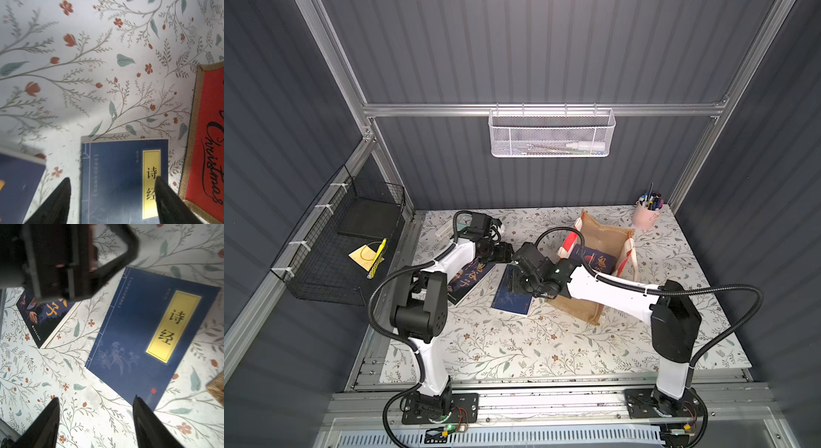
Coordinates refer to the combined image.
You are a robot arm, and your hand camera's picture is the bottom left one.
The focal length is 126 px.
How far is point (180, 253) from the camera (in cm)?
18.8
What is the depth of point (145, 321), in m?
0.20
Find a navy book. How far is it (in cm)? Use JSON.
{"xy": [147, 332], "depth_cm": 20.2}
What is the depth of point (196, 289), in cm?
17.6
